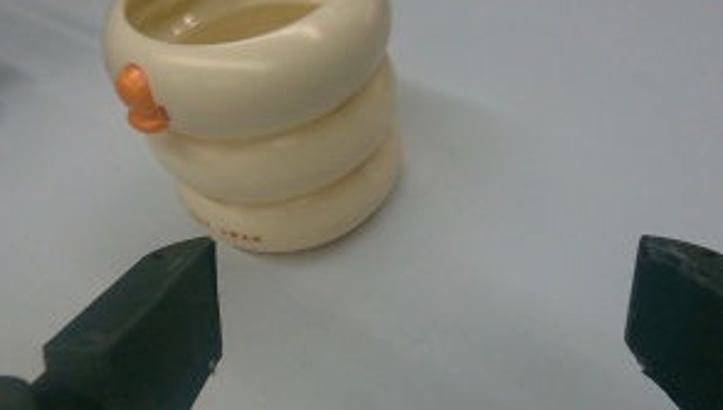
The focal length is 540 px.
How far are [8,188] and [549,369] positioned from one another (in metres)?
0.276

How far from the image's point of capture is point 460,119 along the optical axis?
0.275 m

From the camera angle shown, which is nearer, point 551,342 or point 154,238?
point 551,342

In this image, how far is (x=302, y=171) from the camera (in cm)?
18.9

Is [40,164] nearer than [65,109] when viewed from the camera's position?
Yes

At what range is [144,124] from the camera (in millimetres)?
174

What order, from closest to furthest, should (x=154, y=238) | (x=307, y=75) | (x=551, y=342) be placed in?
(x=307, y=75), (x=551, y=342), (x=154, y=238)

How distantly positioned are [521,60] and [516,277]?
14.4 cm

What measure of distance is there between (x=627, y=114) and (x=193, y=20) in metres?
0.206

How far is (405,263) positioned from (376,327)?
3.2 centimetres

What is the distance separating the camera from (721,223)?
216 millimetres

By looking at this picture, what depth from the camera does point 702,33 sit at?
29.8cm

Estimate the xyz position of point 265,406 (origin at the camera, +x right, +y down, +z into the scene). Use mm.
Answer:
(-34, 72, 190)

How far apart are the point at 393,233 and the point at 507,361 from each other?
0.073 meters

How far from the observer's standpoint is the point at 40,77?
1.134 feet

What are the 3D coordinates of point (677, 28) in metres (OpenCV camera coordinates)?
(0.179, -0.100, 0.304)

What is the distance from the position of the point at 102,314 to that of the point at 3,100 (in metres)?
0.330

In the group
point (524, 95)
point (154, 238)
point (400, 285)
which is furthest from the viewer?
point (524, 95)

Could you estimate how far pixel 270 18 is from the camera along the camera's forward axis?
23.5cm

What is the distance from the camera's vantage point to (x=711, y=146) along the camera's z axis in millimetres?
243

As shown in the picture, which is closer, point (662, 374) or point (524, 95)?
point (662, 374)

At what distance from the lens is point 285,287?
0.727ft

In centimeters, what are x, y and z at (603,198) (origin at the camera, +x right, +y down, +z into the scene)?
(10.6, -0.3, 23.2)
